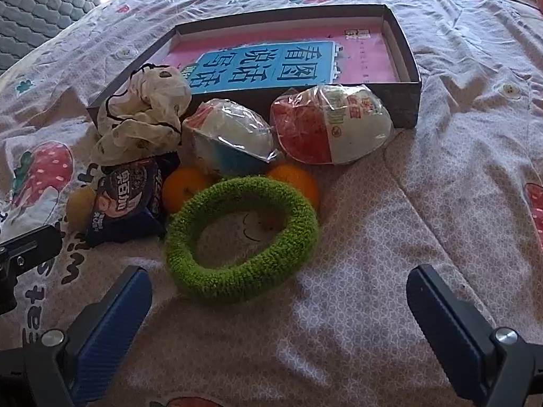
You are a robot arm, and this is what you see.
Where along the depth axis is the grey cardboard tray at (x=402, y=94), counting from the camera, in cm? From where the picture was taken, the grey cardboard tray at (x=402, y=94) is about 21.7cm away.
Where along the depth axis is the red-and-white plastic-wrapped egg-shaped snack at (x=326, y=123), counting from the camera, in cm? From where the picture was taken, the red-and-white plastic-wrapped egg-shaped snack at (x=326, y=123) is about 18.6cm away.
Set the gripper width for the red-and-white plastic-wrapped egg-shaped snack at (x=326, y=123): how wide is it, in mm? Side to side, the width of the red-and-white plastic-wrapped egg-shaped snack at (x=326, y=123) is about 69mm.
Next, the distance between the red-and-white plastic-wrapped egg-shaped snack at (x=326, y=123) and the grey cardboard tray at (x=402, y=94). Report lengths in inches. Taking depth into account, the red-and-white plastic-wrapped egg-shaped snack at (x=326, y=123) and the grey cardboard tray at (x=402, y=94) are 2.9in apart.
